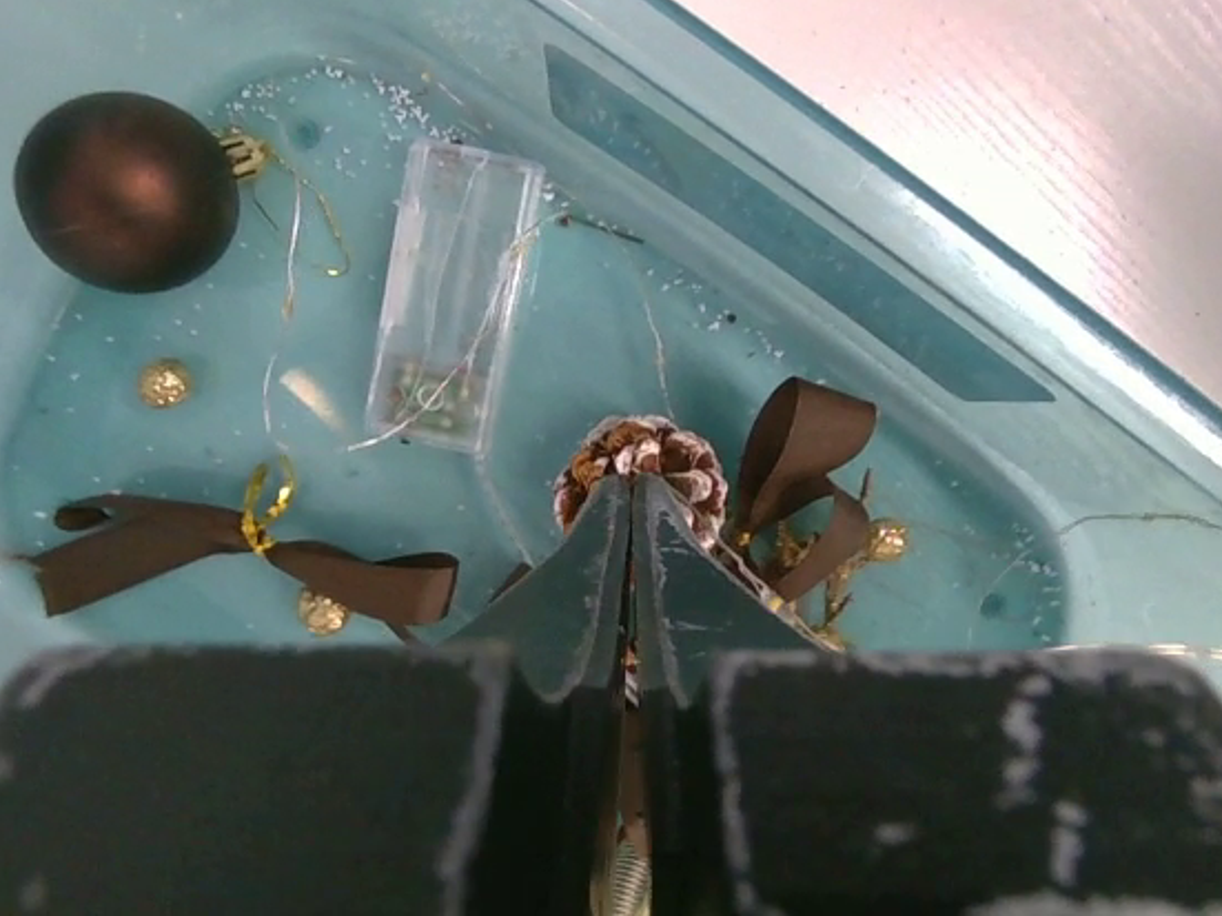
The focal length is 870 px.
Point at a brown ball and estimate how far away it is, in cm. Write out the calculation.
Position in the image: (125, 185)
Edge pixels: (93, 95), (158, 288)
Size in pixels = √((158 − 93)² + (288 − 95)²) = 204 px
Real size ≈ 4.5 cm
Depth = focal length × real size / size in pixels = 870 × 4.5 / 204 = 19.2 cm
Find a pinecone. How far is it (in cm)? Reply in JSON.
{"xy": [626, 449], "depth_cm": 21.1}
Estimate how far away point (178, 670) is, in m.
0.035
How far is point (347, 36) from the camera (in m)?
0.227
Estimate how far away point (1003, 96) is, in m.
0.236
